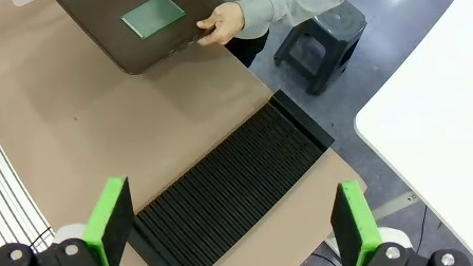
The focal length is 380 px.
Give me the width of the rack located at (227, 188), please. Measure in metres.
0.179 metres
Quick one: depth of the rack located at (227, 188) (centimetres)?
77.6 centimetres
